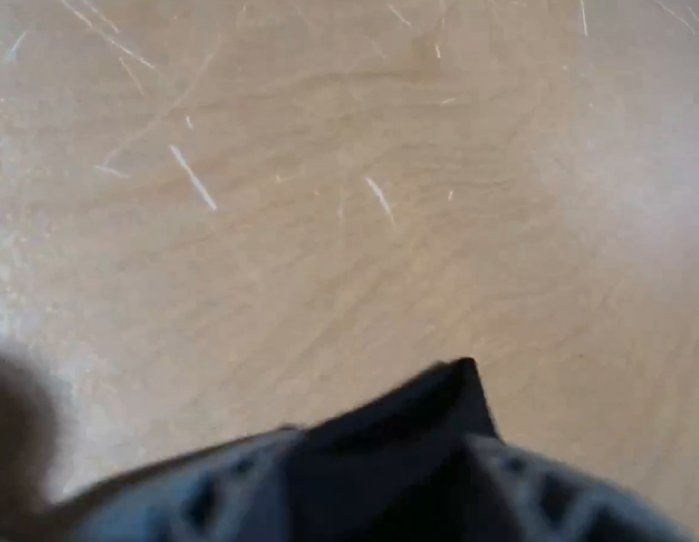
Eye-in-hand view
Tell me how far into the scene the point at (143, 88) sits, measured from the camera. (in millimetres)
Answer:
131 mm
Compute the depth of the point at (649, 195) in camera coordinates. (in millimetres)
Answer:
257 mm
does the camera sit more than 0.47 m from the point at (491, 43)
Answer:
no
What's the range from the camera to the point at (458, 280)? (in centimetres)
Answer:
16.7 cm
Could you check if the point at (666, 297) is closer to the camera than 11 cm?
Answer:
no
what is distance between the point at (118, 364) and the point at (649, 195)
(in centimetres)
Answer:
24.0 cm
